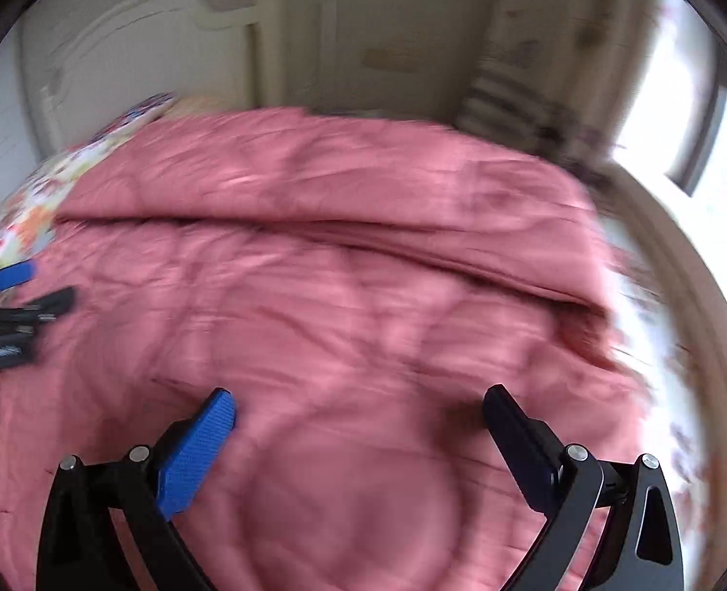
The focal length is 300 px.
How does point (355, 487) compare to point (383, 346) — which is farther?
point (383, 346)

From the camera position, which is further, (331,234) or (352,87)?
(352,87)

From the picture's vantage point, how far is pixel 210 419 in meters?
0.081

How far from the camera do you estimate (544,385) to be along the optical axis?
0.108 m

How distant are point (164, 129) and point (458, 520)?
36.8 centimetres

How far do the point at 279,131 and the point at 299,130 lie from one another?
15mm

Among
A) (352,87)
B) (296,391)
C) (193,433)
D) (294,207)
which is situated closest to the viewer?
(193,433)

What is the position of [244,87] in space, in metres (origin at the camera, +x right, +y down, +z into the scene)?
(-0.431, -0.767, 0.839)

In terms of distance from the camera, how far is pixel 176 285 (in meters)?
0.139

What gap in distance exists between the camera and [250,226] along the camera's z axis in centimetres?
17.2

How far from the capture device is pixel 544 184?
0.629ft

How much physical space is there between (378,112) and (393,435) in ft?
3.300

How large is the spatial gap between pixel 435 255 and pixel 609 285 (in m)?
0.112

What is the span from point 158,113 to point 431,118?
0.958m

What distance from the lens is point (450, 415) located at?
0.106 m

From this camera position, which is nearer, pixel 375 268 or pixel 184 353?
pixel 184 353

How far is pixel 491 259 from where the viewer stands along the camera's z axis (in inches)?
5.70

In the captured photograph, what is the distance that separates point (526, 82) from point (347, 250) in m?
0.713

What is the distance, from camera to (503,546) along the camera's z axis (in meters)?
0.070

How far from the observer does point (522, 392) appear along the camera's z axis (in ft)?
0.360

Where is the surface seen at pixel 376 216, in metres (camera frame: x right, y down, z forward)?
(0.007, -0.041, 0.153)

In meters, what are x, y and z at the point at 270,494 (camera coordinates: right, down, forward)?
(-0.032, 0.067, 0.082)

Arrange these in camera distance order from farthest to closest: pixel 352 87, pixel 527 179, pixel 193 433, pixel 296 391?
pixel 352 87
pixel 527 179
pixel 296 391
pixel 193 433
